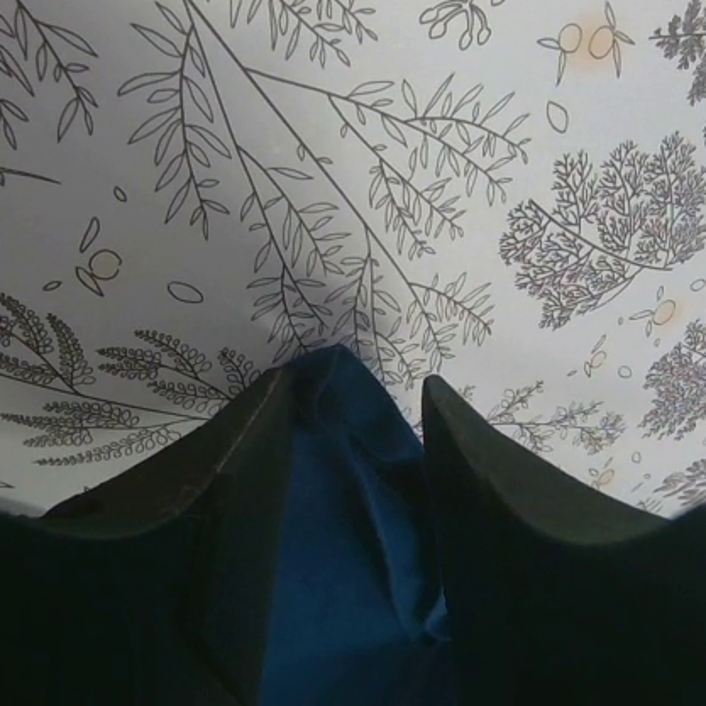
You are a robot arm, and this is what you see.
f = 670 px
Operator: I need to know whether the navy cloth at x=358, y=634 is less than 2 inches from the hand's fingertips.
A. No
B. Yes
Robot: A
